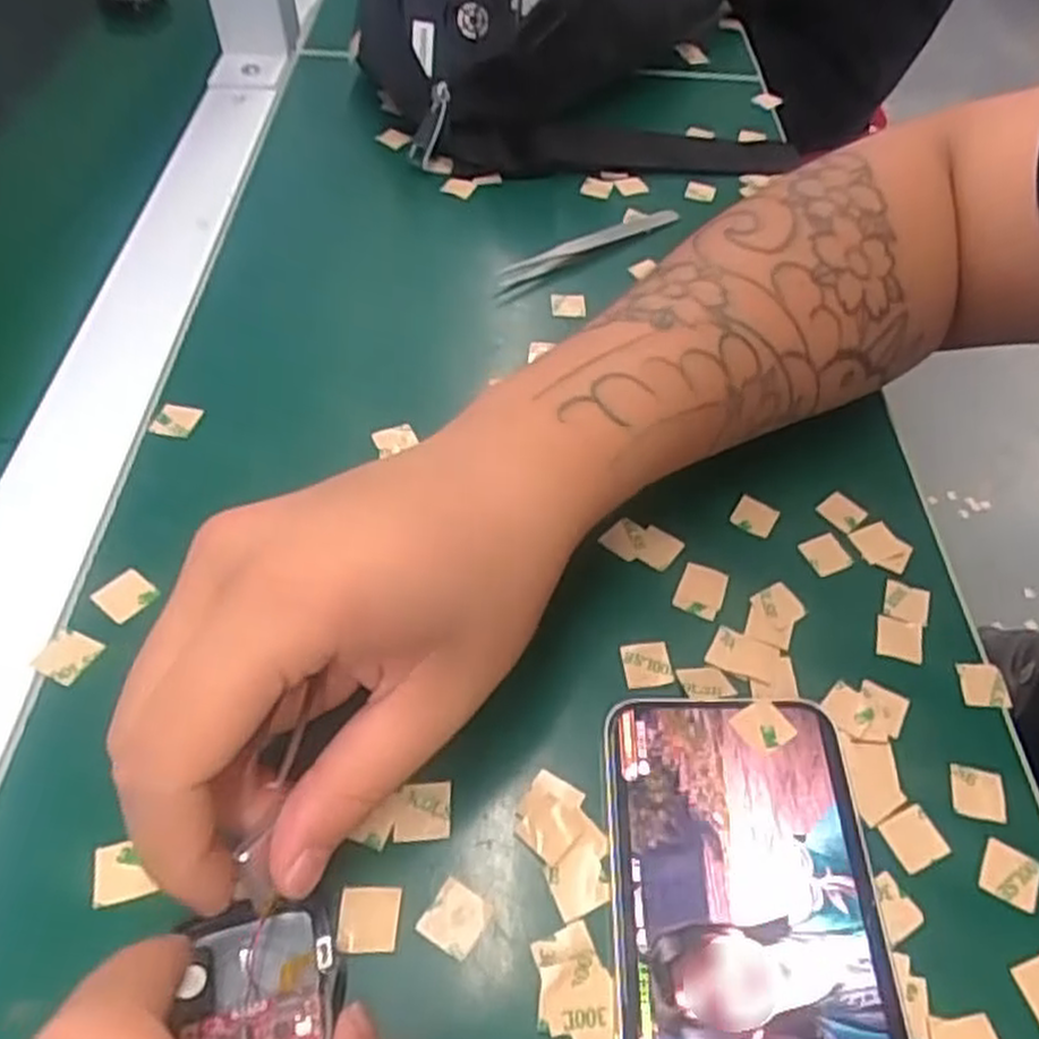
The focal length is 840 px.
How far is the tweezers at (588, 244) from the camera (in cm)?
40.7
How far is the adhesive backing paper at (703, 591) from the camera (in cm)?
29.0
